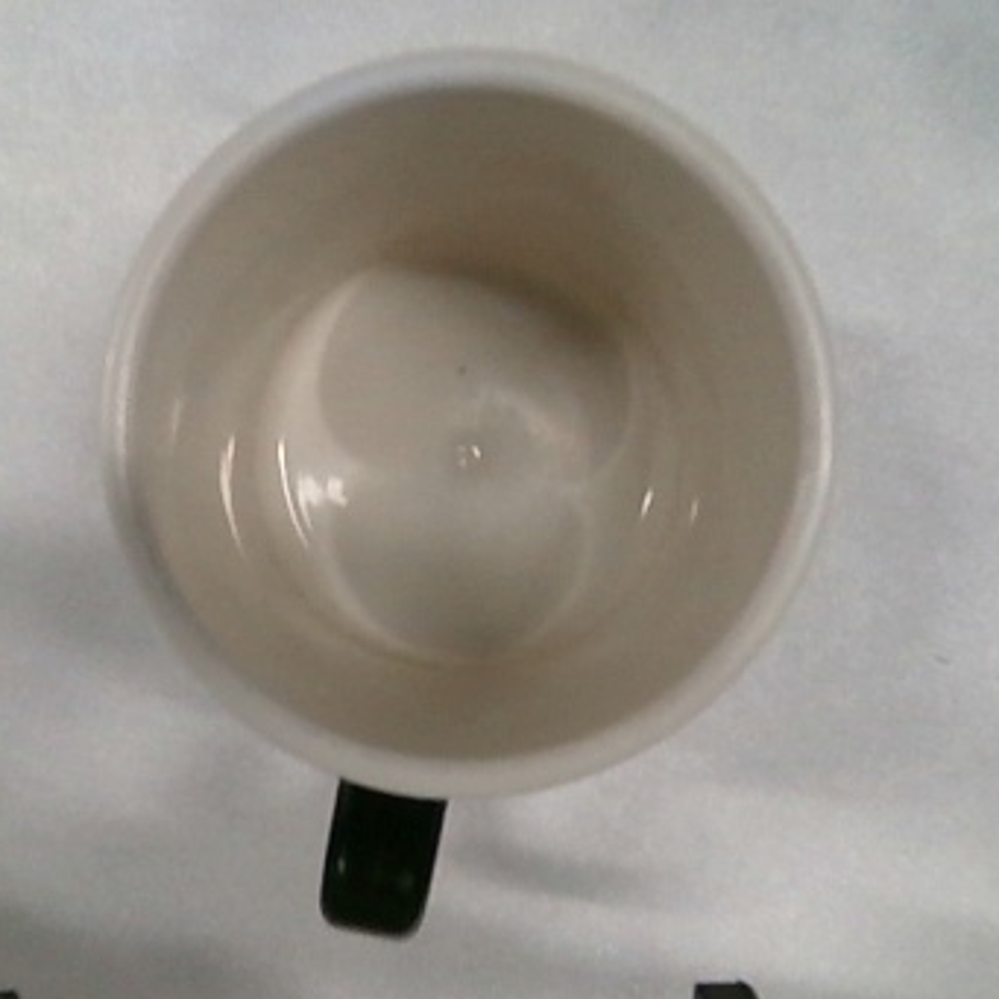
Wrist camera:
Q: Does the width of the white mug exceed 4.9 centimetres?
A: yes
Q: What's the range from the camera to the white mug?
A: I'd say 22.8 centimetres.
